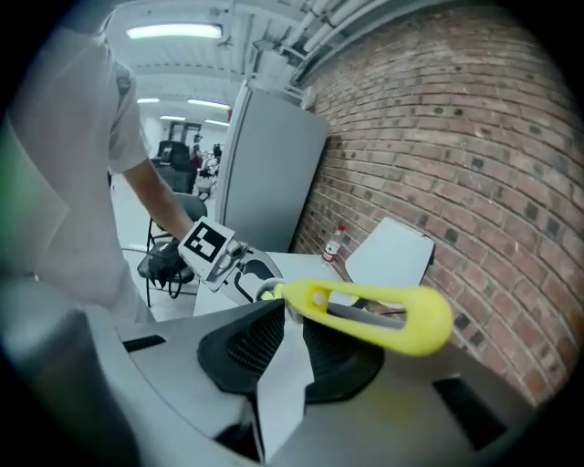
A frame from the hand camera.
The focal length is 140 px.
How far does pixel [420, 262] sit from pixel [333, 186]? (in mm)
636 mm
What distance is pixel [333, 186] from the camera at? (in mm)
775 mm
depth from camera for pixel [231, 281]
(in mm)
221 mm
Give an estimate of the distance between pixel [359, 216] and pixel [255, 244]. (in mm)
685 mm
How far is pixel [340, 157] from me, looking through this camera? (in mm)
729 mm
Tell me how far it is between pixel [340, 157] and pixel [231, 281]. (in mm)
826 mm
Tell me the distance from the viewpoint to pixel [420, 262]. (in mm)
238 mm
